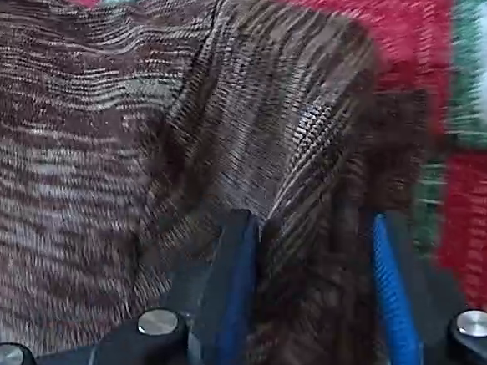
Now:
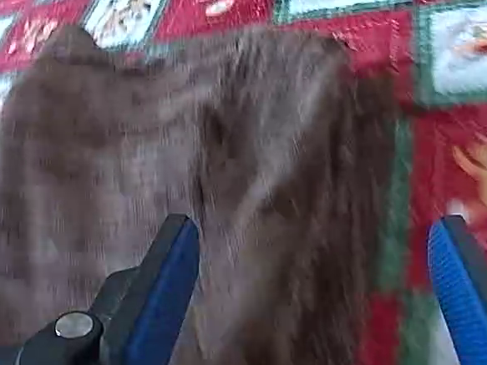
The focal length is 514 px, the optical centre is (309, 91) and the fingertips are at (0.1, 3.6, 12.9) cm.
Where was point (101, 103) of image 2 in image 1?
[20, 66]
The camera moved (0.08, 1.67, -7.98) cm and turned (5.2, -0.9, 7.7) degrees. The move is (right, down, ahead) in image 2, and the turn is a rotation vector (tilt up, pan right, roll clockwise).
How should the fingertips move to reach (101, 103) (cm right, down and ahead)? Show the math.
Match in image 1: (20, 66)
Lens distortion: too large to triangulate
Depth ≈ 25.4 cm
Right of the camera ≈ -10.9 cm
Down from the camera ≈ 0.6 cm
From the fingertips = (right, down, depth) - fingertips = (-10.9, 0.6, 25.4) - (0.1, 3.6, 12.9) = (-11.0, -3.0, 12.5) cm
Between the fingers? no
